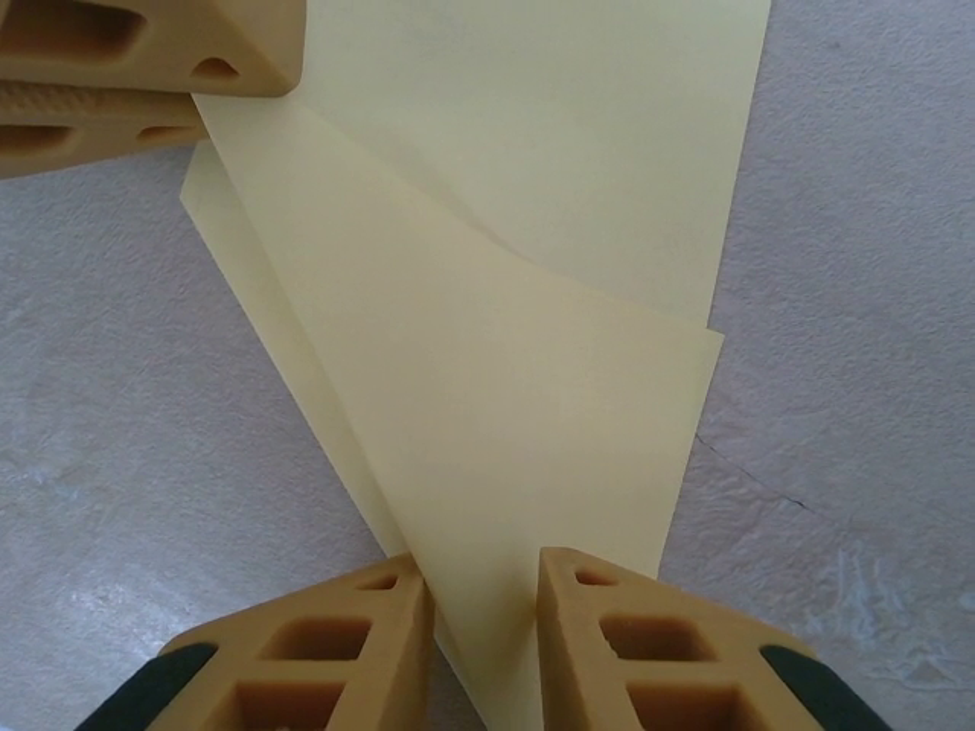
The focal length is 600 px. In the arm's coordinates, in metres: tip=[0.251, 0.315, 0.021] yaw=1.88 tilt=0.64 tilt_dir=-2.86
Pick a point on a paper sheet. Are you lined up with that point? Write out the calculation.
Paper sheet: pixel (523, 404)
Where the gripper would land if lowered vertically: (487, 571)
Offset right in the picture ≈ 0.007 m
Offset up in the picture ≈ 0.028 m
Picture right, in the arm's axes = (cos(yaw), sin(yaw)) = (cos(1.88), sin(1.88)) = (-0.304, 0.953)
Picture up, in the arm's axes = (-sin(yaw), cos(yaw)) = (-0.953, -0.304)
Move = offset right · picture right + offset up · picture up = 0.007 · (-0.304, 0.953) + 0.028 · (-0.953, -0.304) = (-0.029, -0.002) m
Target = tip + move = (0.251, 0.315) + (-0.029, -0.002) = (0.222, 0.313) m
Length of the move = √((-0.029)² + (-0.002)²) = 0.029 m
Lined up (within 0.02 m)? 0.029 ≥ 0.02, so no
